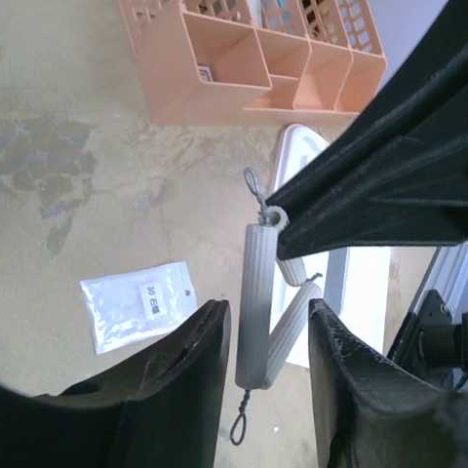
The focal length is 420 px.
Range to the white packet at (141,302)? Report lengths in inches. The white packet at (141,302) lies at roughly 14.1 in from the camera.
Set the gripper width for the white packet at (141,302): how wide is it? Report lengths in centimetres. Edge to edge, the white packet at (141,302) spans 5.6 cm.
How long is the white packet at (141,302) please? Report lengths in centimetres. The maximum extent of the white packet at (141,302) is roughly 9.1 cm.
